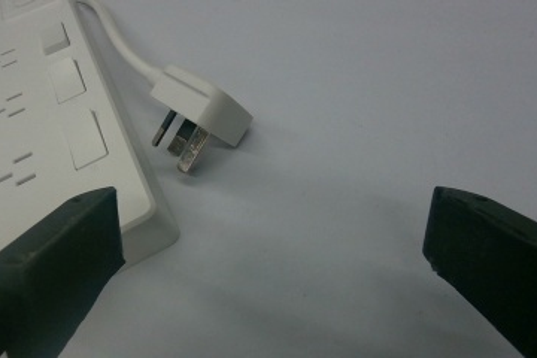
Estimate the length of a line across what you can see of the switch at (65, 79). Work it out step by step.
Real span ≈ 1.4 cm
Opposite edges: (53, 84), (79, 74)
Apparent span = √((79 - 53)² + (84 - 74)²) = 28 px
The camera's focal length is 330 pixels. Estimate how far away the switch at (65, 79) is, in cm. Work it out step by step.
Distance = focal length × real span / apparent span = 330 × 1.4 / 28 = 16.5 cm
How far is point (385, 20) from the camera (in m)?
0.185
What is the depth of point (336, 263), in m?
0.117
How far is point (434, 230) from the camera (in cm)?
8.3
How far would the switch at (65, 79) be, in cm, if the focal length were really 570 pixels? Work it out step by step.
Distance = focal length × real span / apparent span = 570 × 1.4 / 28 = 28.5 cm
